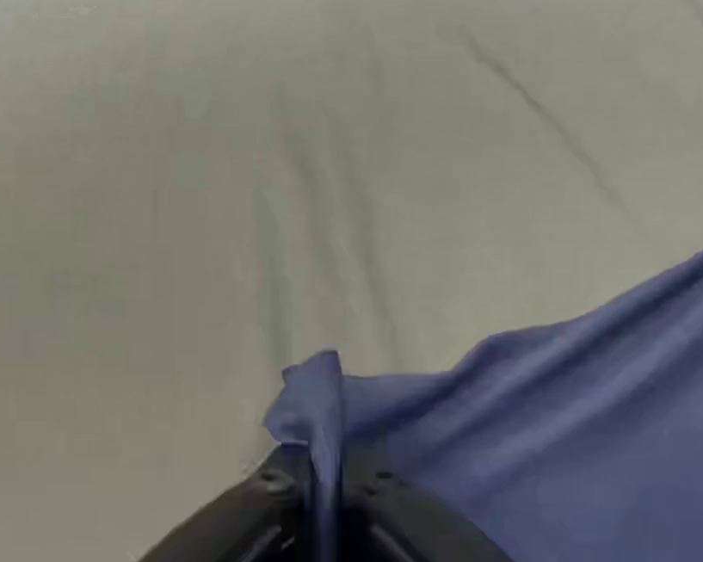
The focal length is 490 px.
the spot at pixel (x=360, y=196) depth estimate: 20.4 centimetres.
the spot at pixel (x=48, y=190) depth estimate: 21.9 centimetres.
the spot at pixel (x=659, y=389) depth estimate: 13.4 centimetres.
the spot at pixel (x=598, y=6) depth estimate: 34.5 centimetres.
